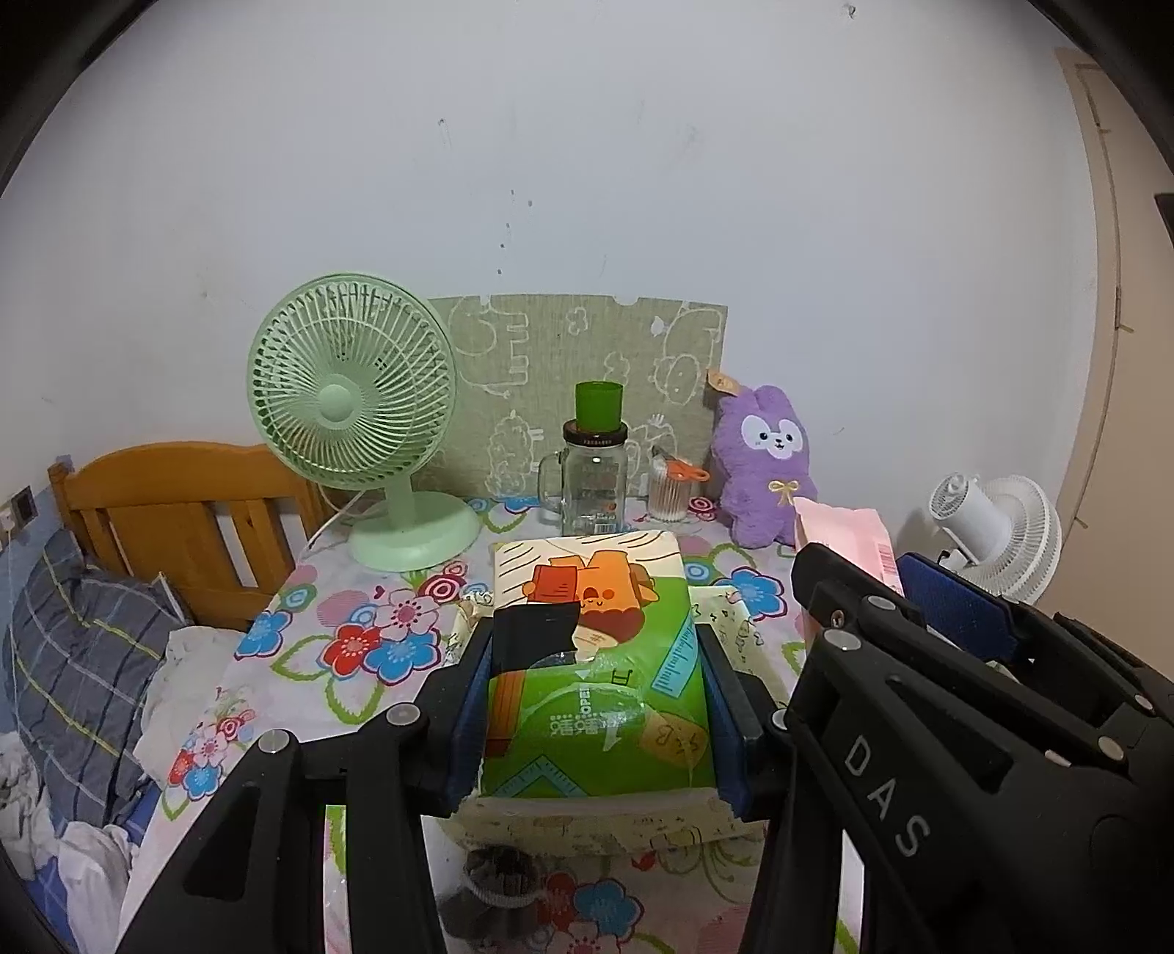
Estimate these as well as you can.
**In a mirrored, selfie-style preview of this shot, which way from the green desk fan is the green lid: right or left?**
Left

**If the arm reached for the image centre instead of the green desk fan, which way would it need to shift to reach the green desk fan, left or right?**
Left

